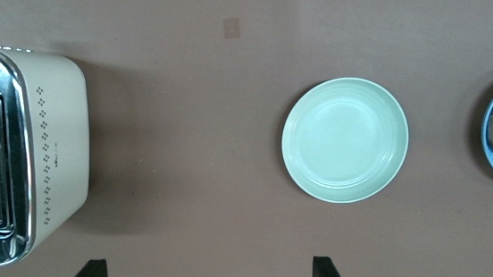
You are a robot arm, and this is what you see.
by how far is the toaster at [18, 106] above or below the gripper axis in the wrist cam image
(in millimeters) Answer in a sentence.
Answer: The tool-frame vertical offset from the gripper line to the toaster at [18, 106] comes out to 75 millimetres up.
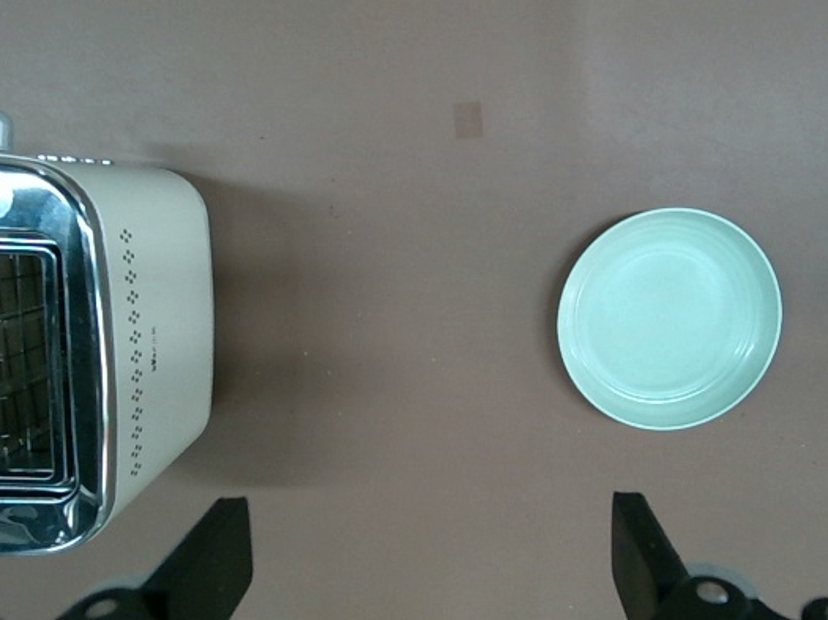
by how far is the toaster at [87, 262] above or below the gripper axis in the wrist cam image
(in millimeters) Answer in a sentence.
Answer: The tool-frame vertical offset from the gripper line to the toaster at [87, 262] comes out to 54 millimetres up.
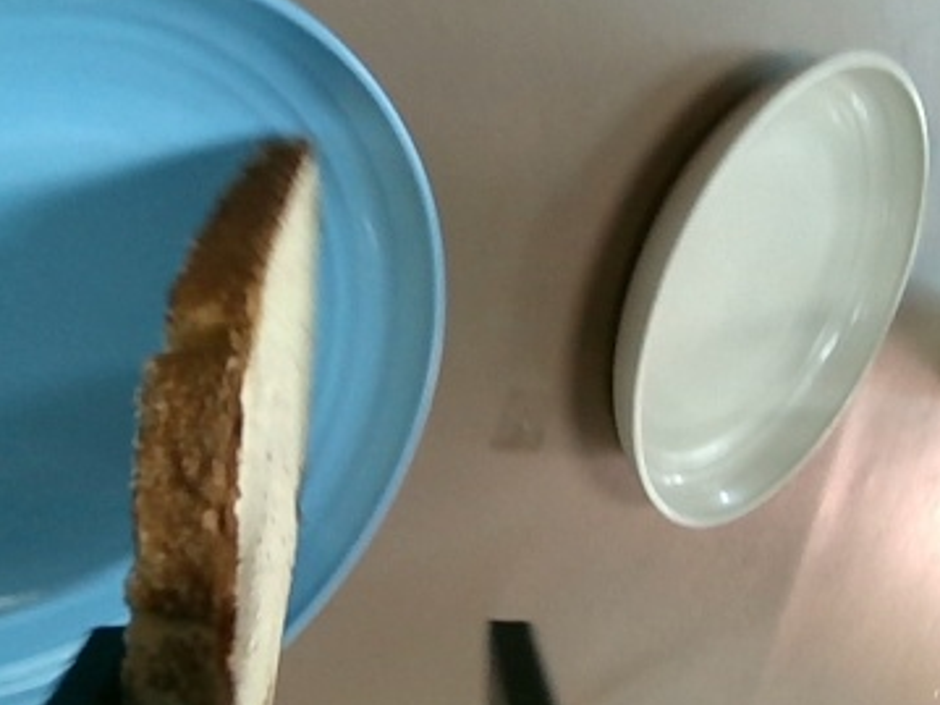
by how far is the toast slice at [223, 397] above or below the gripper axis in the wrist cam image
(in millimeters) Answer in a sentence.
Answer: The tool-frame vertical offset from the gripper line to the toast slice at [223, 397] comes out to 50 millimetres up.
